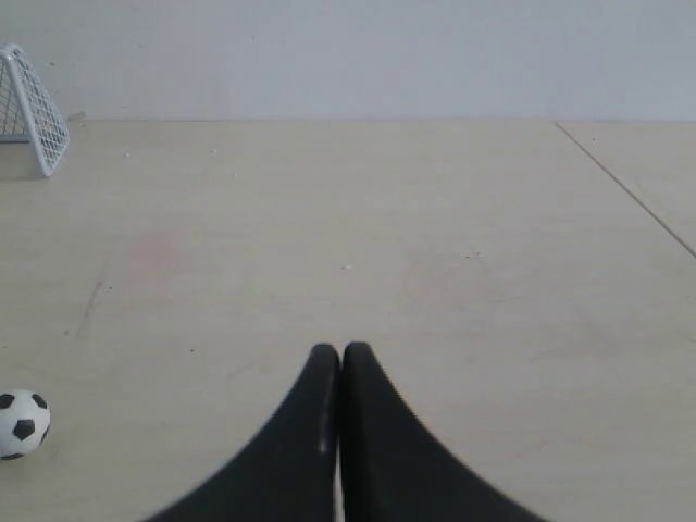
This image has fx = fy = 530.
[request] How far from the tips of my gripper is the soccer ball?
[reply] 23.8 centimetres
